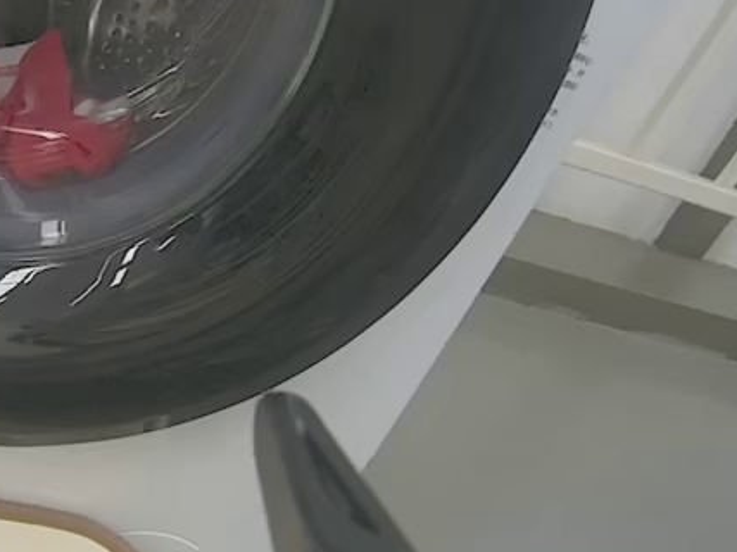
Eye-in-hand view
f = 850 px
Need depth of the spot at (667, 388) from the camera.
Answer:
Around 138.4 centimeters
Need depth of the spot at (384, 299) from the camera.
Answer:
Around 40.9 centimeters
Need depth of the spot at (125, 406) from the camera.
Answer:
Around 41.0 centimeters
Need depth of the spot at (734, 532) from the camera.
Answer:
Around 113.1 centimeters
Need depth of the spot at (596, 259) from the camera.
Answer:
Around 154.0 centimeters
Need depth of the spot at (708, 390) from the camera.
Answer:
Around 144.6 centimeters
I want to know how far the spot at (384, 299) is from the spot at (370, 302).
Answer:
Around 0.6 centimeters
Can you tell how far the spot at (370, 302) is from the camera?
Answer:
Around 40.9 centimeters
